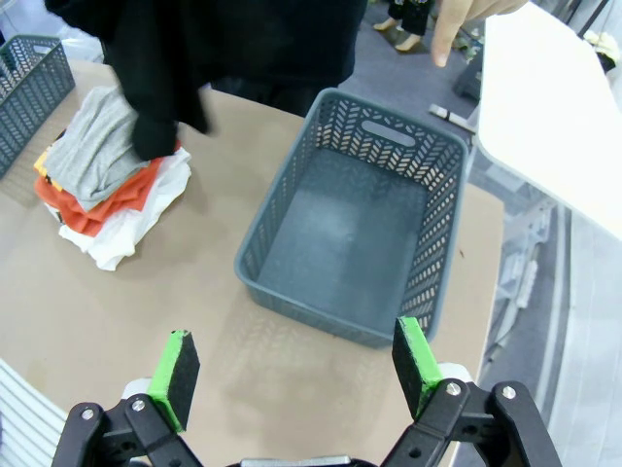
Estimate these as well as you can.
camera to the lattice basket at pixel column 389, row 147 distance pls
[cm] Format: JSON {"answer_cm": 52.1}
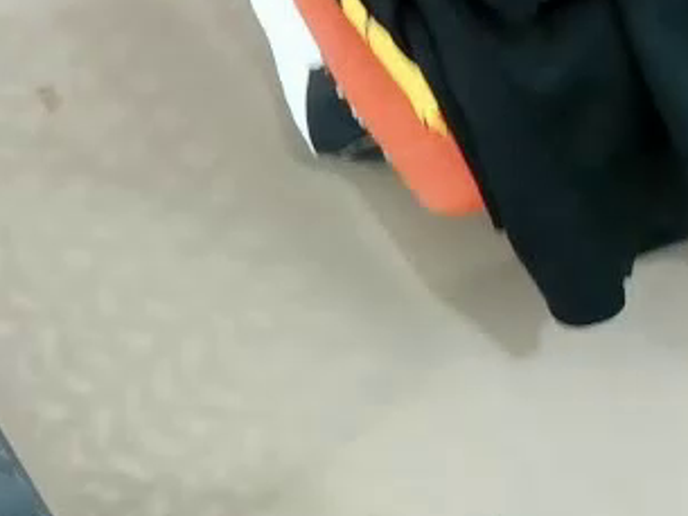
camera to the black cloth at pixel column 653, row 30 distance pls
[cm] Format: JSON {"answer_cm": 17.5}
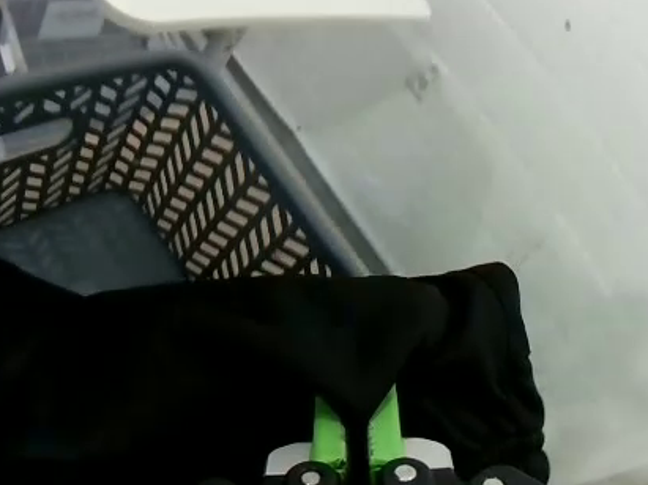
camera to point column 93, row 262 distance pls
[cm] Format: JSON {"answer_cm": 33.5}
